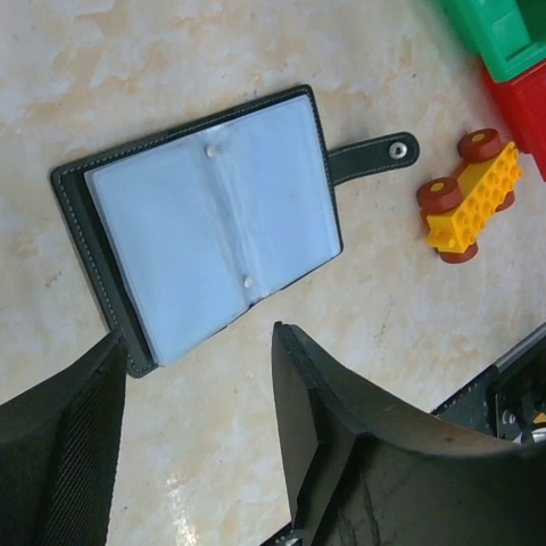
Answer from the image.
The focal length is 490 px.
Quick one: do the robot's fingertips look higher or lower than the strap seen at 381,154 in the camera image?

lower

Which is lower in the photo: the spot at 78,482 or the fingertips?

the spot at 78,482

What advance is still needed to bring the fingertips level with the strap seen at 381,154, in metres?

0.164

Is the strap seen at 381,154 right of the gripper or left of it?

right

